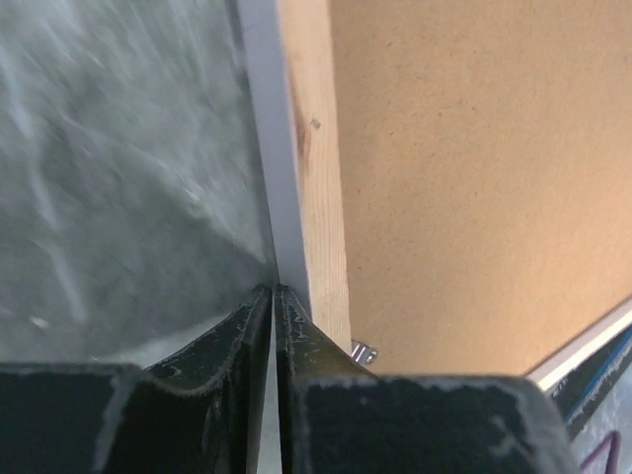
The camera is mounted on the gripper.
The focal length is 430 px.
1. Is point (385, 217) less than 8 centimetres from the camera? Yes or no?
no
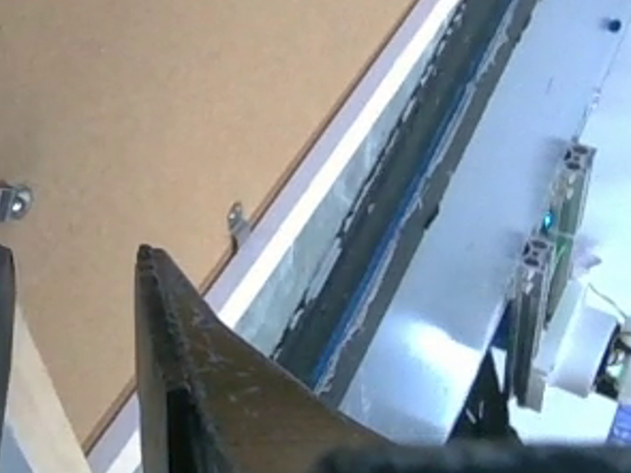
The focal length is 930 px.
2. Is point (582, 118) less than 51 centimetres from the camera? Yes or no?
no
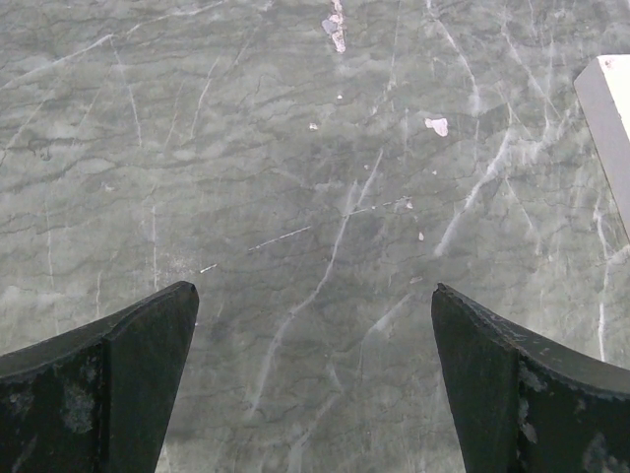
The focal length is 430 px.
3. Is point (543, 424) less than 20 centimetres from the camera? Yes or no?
yes
